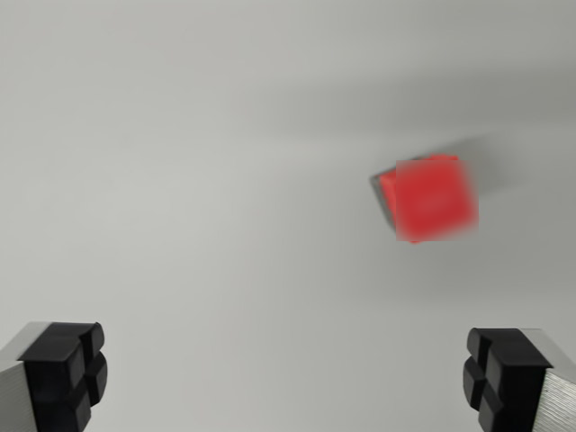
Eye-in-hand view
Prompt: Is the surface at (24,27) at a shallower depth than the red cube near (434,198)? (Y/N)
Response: N.

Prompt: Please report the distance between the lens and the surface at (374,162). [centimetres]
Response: 46.0

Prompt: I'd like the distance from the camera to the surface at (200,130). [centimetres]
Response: 46.0

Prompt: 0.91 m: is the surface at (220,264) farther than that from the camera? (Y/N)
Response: N.

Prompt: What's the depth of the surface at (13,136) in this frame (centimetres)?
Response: 46.6

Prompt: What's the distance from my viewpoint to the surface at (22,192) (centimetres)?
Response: 47.6

